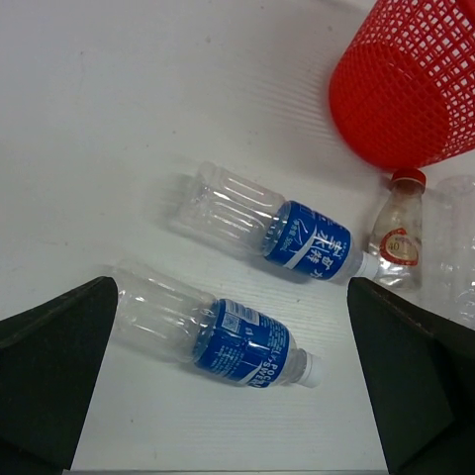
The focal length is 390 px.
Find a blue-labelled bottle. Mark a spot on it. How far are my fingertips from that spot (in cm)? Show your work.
Where the fingertips would meet: pixel (230, 285), depth ≈ 14.9 cm
Blue-labelled bottle: pixel (167, 319), depth ≈ 35.7 cm
Forward = object depth - fingertip depth = 35.7 - 14.9 = 20.8 cm
Right of the fingertips ≈ -6.6 cm
Down from the fingertips ≈ 5.4 cm
Straight-line distance = sqrt(forward^2 + right^2 + down^2) = sqrt(20.8^2 + (-6.6)^2 + 5.4^2) = 22.5 cm
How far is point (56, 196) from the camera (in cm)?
35.2
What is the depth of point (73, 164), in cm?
36.3
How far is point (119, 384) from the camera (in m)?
0.332
